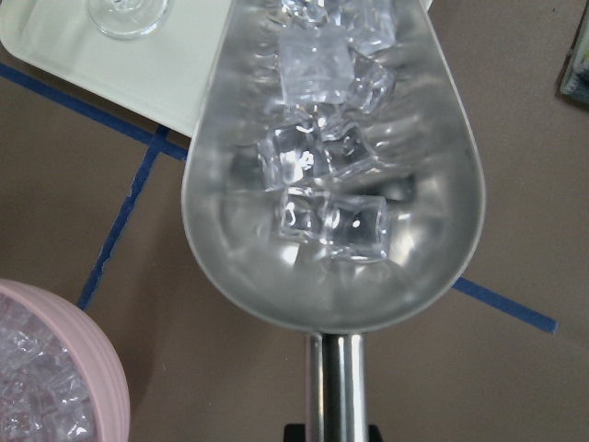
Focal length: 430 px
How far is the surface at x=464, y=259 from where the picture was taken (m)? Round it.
0.20 meters

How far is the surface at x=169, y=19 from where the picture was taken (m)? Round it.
0.33 meters

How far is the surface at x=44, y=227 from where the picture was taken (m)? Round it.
0.34 meters

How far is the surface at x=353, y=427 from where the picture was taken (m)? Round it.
0.10 meters

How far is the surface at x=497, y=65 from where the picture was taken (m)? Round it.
0.31 meters

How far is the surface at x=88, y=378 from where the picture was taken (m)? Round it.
0.23 meters

